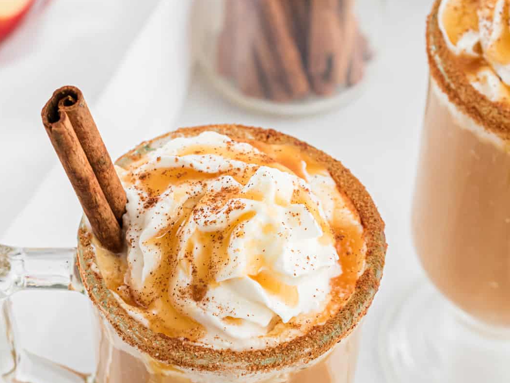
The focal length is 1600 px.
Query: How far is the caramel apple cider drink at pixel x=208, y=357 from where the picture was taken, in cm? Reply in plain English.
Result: The z-distance from the camera to the caramel apple cider drink at pixel x=208, y=357 is 38.6 centimeters.
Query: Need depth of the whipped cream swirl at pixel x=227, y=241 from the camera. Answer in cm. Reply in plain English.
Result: Looking through the camera, the whipped cream swirl at pixel x=227, y=241 is about 39.1 centimeters away.
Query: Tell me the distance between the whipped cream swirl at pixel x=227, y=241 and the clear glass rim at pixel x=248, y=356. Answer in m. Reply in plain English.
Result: Taking depth into account, the whipped cream swirl at pixel x=227, y=241 and the clear glass rim at pixel x=248, y=356 are 0.029 meters apart.
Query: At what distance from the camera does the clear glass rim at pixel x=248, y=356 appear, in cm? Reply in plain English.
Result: From where the picture was taken, the clear glass rim at pixel x=248, y=356 is about 38.7 centimeters away.
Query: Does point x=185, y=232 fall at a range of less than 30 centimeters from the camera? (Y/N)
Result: N
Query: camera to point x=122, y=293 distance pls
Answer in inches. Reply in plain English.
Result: From the viewpoint of this photo, point x=122, y=293 is 15.7 inches away.
